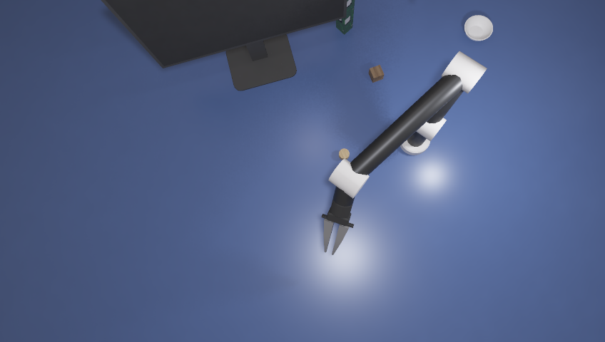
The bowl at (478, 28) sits 1.39 m from the camera.
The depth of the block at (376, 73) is 1.35 m.
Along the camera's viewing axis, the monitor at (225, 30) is 1.19 m out.
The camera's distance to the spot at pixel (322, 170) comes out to 1.34 m.
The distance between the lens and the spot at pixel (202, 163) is 1.37 m.
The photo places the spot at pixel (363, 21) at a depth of 1.43 m.
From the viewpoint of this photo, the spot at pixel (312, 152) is 1.35 m away.
